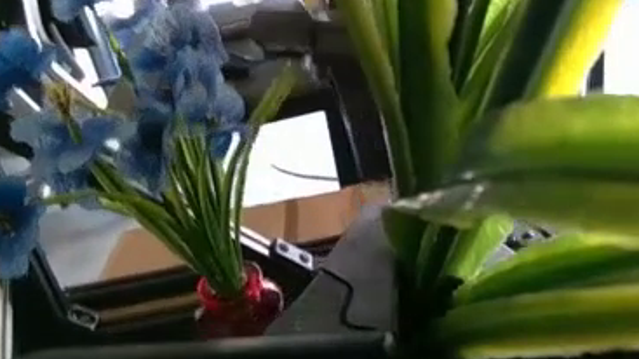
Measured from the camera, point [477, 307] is 69mm away.
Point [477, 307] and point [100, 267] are 570mm apart.
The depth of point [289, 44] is 311mm.
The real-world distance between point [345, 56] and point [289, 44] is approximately 32mm.
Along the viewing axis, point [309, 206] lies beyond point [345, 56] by 319mm.
